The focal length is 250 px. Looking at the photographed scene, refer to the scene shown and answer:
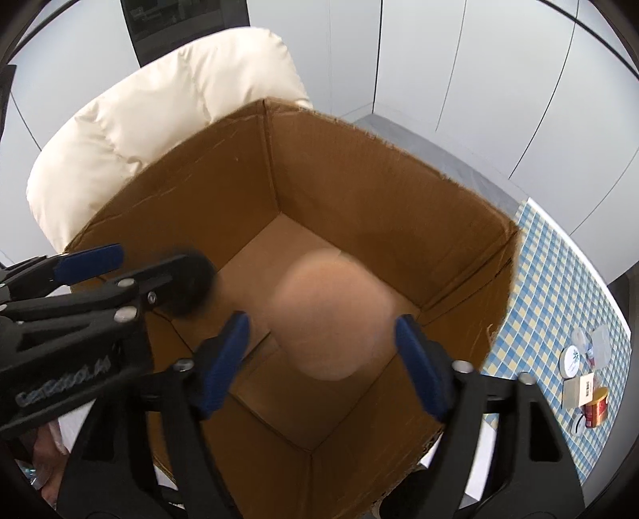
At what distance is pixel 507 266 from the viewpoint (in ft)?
0.456

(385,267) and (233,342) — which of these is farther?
(385,267)

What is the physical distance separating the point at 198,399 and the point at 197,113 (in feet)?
1.329

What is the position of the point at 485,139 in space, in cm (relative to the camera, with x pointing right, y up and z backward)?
(79.9, 54.6, -90.8)

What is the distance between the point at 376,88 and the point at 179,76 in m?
1.254

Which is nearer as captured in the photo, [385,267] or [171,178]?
[171,178]

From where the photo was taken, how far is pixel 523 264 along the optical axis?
12.32 inches

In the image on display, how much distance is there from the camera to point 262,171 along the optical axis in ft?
1.044

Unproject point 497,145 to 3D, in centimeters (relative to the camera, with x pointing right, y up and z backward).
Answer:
(84.4, 51.3, -87.1)

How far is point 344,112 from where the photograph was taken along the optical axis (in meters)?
1.167

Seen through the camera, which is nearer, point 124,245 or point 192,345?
point 124,245

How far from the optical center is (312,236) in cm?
38.8

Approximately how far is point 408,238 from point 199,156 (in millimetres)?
239

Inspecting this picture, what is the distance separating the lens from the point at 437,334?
21.7cm

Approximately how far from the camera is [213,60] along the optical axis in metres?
0.277

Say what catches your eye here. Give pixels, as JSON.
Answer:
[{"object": "red tin", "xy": [597, 407]}, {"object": "tan egg-shaped sponge", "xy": [332, 315]}, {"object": "blue-checked table", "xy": [559, 288]}]

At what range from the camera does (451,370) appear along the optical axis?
2.80 inches

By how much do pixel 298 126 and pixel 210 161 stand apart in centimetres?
10.4
